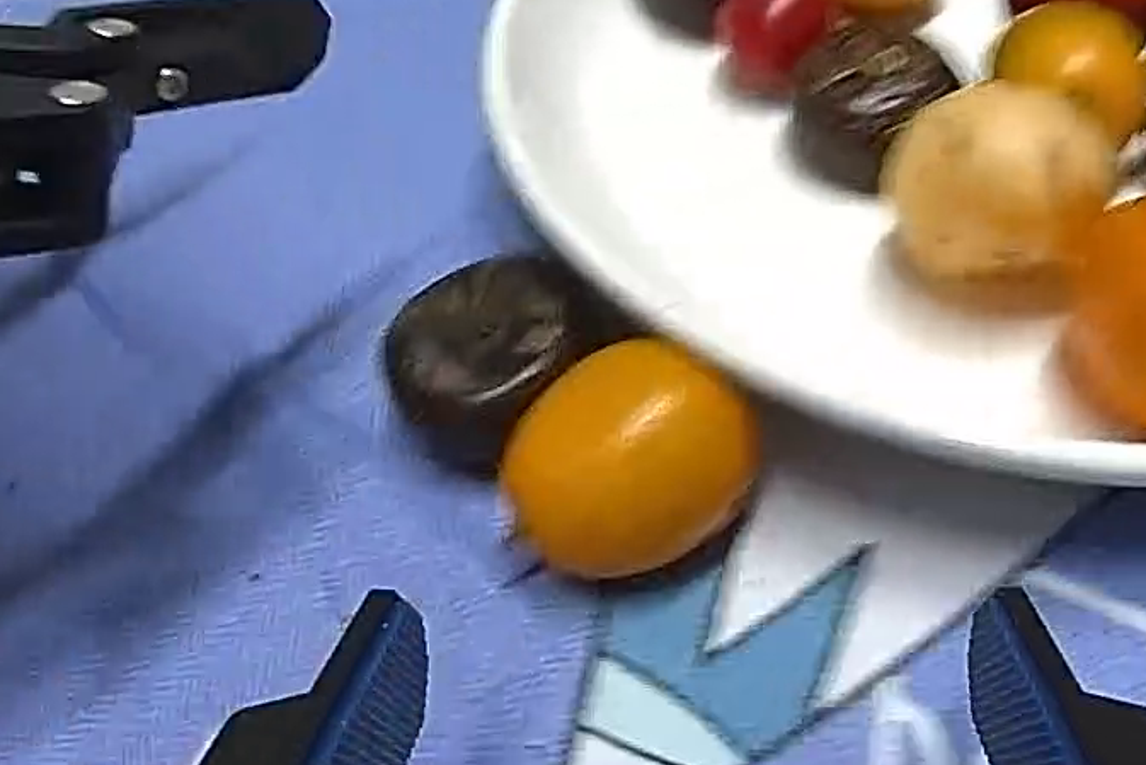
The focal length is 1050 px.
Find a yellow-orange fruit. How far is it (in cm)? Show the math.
Position in the image: (625, 455)
Edges: (538, 556), (721, 373)
Apparent size = √((721 − 538)² + (556 − 373)²) = 259 px
Real size ≈ 3.9 cm
Distance = focal length × real size ÷ apparent size = 1050 × 3.9 ÷ 259 = 15.8 cm
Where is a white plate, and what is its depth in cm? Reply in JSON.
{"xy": [601, 152], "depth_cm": 22.1}
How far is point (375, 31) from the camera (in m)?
0.300
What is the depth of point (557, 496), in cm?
15.3
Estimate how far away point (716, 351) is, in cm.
15.7
